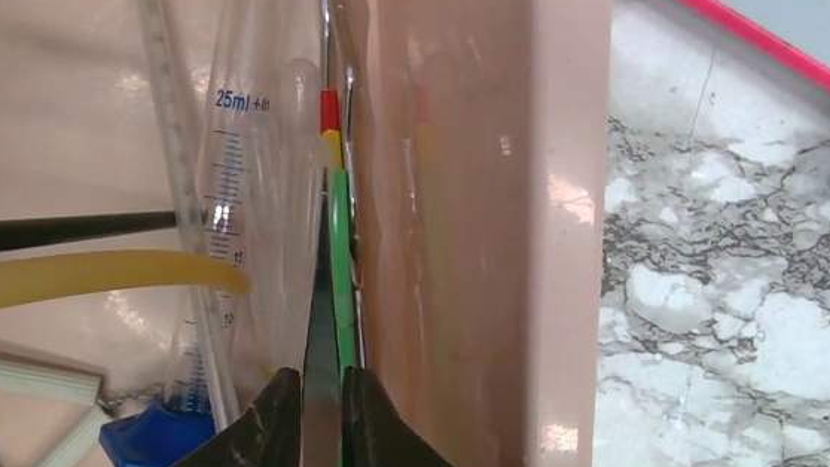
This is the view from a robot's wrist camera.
Q: A box must be placed so both the pale clay triangle seen at column 3, row 405 and the spatula seen at column 323, row 338 are to its right in the image. Which one should it sit just beside, the pale clay triangle seen at column 3, row 405 or the spatula seen at column 323, row 338?
A: The pale clay triangle.
Q: To push the spatula seen at column 323, row 338 closer to the pale clay triangle seen at column 3, row 405, which way in the camera image should the gripper shove it, right or left?
A: Left.
